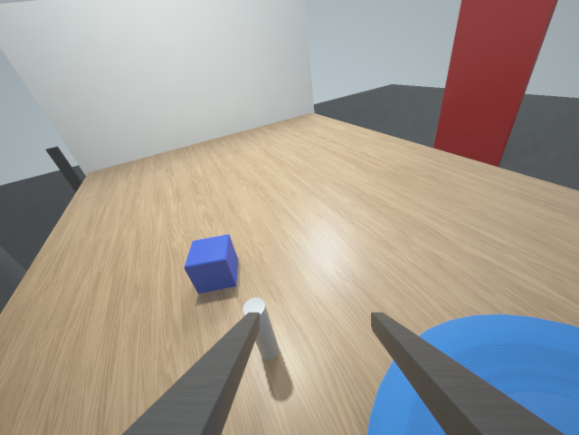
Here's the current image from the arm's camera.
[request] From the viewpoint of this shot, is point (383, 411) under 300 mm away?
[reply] Yes.
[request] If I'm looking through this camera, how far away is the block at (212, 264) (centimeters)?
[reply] Roughly 27.8 cm.
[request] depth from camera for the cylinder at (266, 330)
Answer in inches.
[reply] Roughly 8.0 in.
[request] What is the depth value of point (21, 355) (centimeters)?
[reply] Roughly 26.8 cm.
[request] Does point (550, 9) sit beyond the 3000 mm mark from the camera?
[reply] No.
